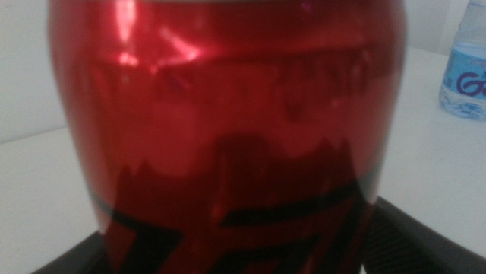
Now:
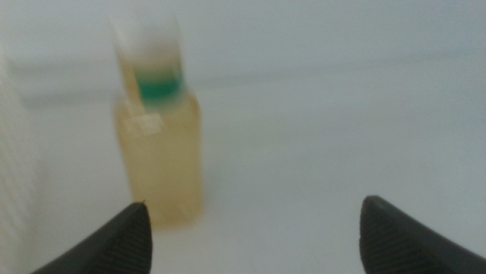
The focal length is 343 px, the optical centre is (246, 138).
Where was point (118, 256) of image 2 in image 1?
on the gripper
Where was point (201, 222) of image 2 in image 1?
out of view
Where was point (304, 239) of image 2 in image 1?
out of view
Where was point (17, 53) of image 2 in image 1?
out of view
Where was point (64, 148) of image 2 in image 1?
out of view
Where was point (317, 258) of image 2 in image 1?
out of view
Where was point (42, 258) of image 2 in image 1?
out of view
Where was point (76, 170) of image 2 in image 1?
out of view
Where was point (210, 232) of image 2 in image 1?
out of view
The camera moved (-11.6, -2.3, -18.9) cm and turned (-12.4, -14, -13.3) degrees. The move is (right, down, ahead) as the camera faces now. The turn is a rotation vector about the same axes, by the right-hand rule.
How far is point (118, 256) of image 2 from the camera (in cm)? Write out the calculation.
Same point in image 1: it moves with the camera, so can't triangulate
Depth by eye ~ 9.3 cm
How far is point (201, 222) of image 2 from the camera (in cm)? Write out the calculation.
Same point in image 1: out of view, so can't triangulate
Depth by eye ~ 33.4 cm
